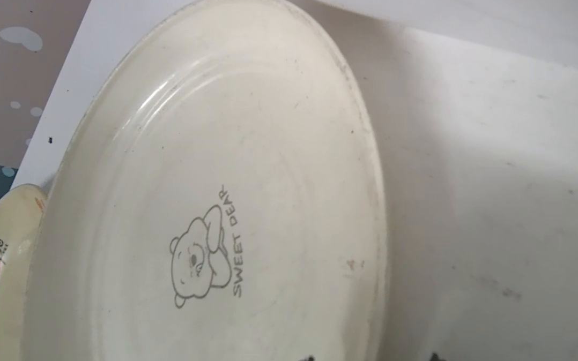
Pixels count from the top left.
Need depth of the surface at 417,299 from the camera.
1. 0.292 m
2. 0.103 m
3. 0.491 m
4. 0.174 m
2. 0.103 m
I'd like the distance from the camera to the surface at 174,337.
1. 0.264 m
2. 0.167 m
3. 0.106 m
2. 0.167 m
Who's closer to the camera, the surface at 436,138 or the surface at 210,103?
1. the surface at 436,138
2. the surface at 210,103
1. the surface at 436,138
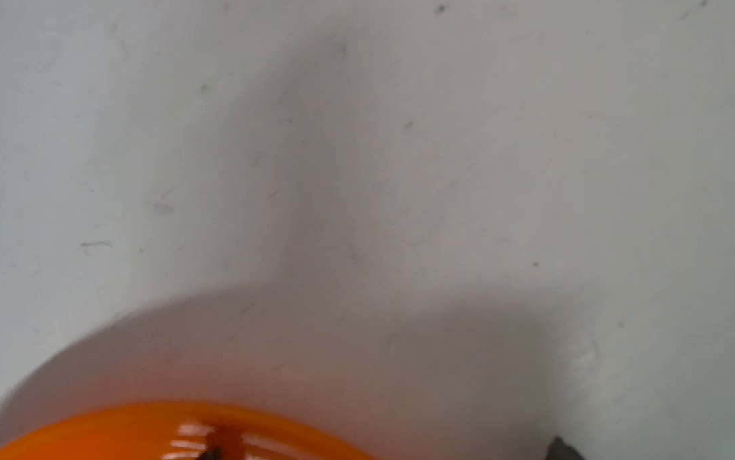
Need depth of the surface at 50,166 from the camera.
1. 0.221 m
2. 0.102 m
2. 0.102 m
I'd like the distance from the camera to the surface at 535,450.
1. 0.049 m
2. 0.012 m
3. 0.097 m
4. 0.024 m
3. 0.097 m
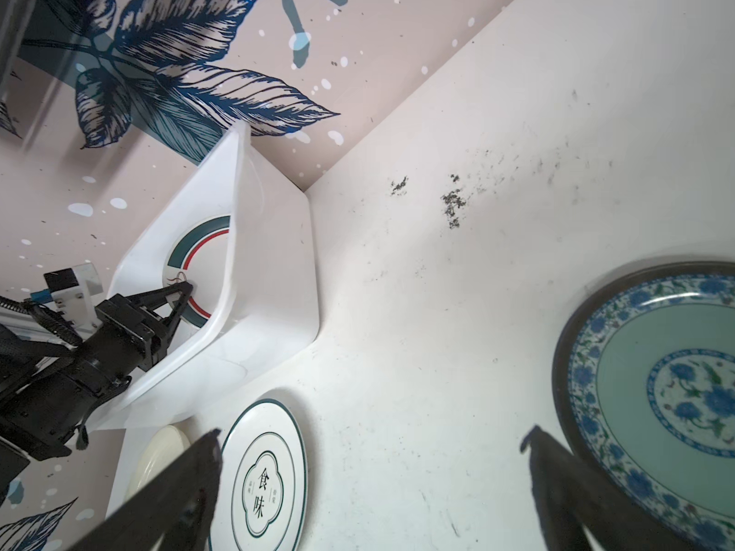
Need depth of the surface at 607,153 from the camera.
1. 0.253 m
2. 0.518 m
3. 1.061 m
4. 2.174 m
1. 0.253 m
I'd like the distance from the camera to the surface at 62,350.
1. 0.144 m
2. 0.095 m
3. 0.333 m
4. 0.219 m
3. 0.333 m
